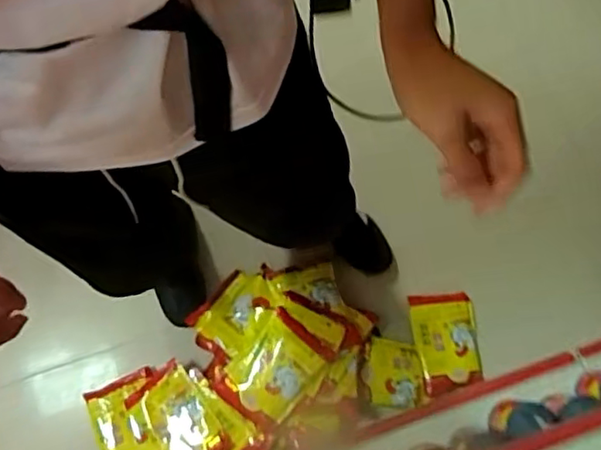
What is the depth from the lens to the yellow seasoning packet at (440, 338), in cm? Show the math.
Opposite edges: (439, 294), (451, 390)
True span across the line of sight ≈ 20.9 cm
Span in the image = √((451 - 439)² + (390 - 294)²) = 97 px
Focal length ≈ 610 px
Depth = focal length × true span / span in the image = 610 × 20.9 / 97 = 131.4 cm
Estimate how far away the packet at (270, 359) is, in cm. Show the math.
Opposite edges: (243, 411), (309, 346)
True span across the line of sight ≈ 17.9 cm
Span in the image = √((309 - 243)² + (411 - 346)²) = 93 px
Depth = focal length × true span / span in the image = 610 × 17.9 / 93 = 117.4 cm
